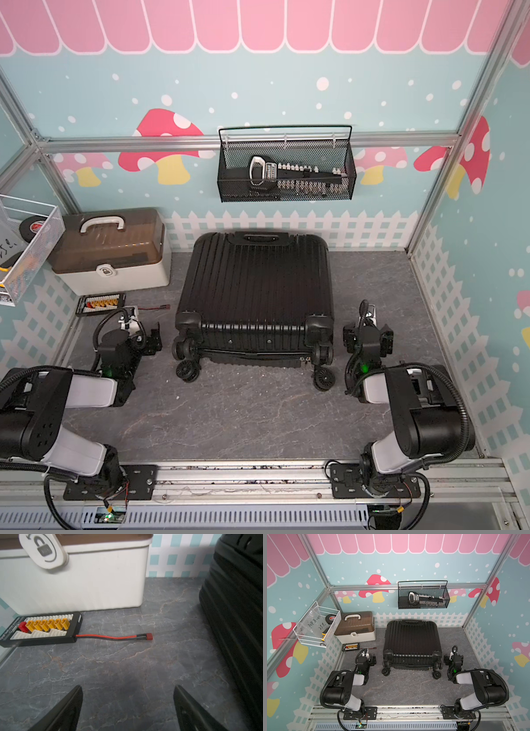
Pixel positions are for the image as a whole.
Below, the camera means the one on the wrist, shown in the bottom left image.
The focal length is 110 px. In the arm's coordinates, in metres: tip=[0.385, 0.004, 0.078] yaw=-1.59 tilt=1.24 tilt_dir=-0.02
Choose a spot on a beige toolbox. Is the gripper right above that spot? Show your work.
Beige toolbox: at (87, 585)
Spot straight below the gripper: (127, 709)
Gap right in the image ~ -0.074 m
Gap up in the image ~ 0.181 m
Image right, in the arm's axes = (cos(yaw), sin(yaw)) = (cos(-1.59), sin(-1.59)) = (-0.019, -1.000)
Image up, in the arm's axes = (-sin(yaw), cos(yaw)) = (1.000, -0.019)
Move = gap right * image right + gap up * image up = -0.074 * (-0.019, -1.000) + 0.181 * (1.000, -0.019) = (0.182, 0.071) m
Target = tip + move = (0.385, 0.004) + (0.182, 0.071) = (0.567, 0.075) m
Distance to move = sqrt(0.182**2 + 0.071**2) = 0.195 m
Lined up (within 0.02 m)? 0.195 >= 0.02, so no
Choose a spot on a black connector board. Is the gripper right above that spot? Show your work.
Black connector board: at (41, 629)
Spot straight below the gripper: (127, 709)
Gap right in the image ~ -0.170 m
Gap up in the image ~ 0.126 m
Image right, in the arm's axes = (cos(yaw), sin(yaw)) = (cos(-1.59), sin(-1.59)) = (-0.019, -1.000)
Image up, in the arm's axes = (-sin(yaw), cos(yaw)) = (1.000, -0.019)
Move = gap right * image right + gap up * image up = -0.170 * (-0.019, -1.000) + 0.126 * (1.000, -0.019) = (0.129, 0.168) m
Target = tip + move = (0.385, 0.004) + (0.129, 0.168) = (0.514, 0.172) m
Distance to move = sqrt(0.129**2 + 0.168**2) = 0.212 m
Lined up (within 0.02 m)? 0.212 >= 0.02, so no
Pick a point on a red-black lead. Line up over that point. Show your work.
Red-black lead: at (114, 637)
Spot straight below the gripper: (127, 709)
Gap right in the image ~ -0.022 m
Gap up in the image ~ 0.107 m
Image right, in the arm's axes = (cos(yaw), sin(yaw)) = (cos(-1.59), sin(-1.59)) = (-0.019, -1.000)
Image up, in the arm's axes = (-sin(yaw), cos(yaw)) = (1.000, -0.019)
Move = gap right * image right + gap up * image up = -0.022 * (-0.019, -1.000) + 0.107 * (1.000, -0.019) = (0.107, 0.020) m
Target = tip + move = (0.385, 0.004) + (0.107, 0.020) = (0.492, 0.024) m
Distance to move = sqrt(0.107**2 + 0.020**2) = 0.109 m
Lined up to begin with (within 0.02 m)? 0.109 >= 0.02, so no
